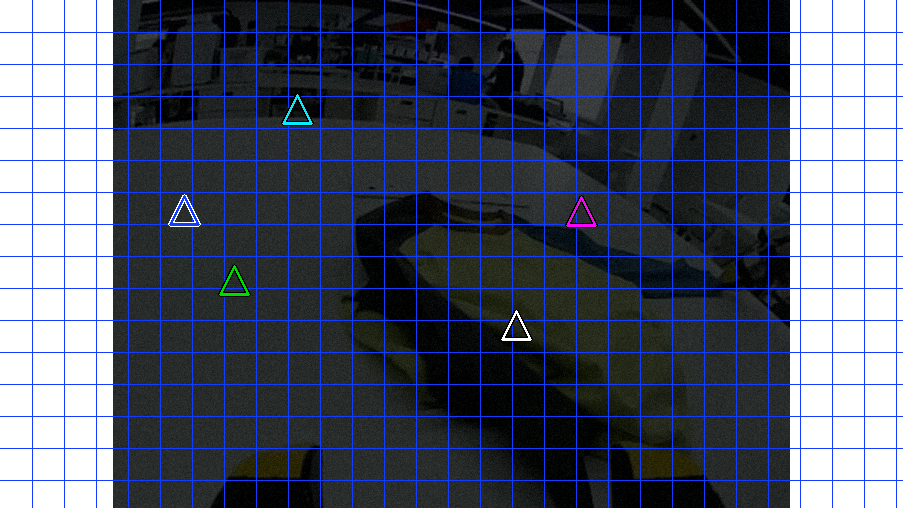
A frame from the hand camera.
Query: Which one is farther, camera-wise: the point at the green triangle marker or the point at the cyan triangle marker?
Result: the point at the cyan triangle marker
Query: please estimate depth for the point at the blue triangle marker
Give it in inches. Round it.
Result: about 14 inches
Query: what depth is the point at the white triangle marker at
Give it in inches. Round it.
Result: about 10 inches
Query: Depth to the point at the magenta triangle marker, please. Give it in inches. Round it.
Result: about 26 inches
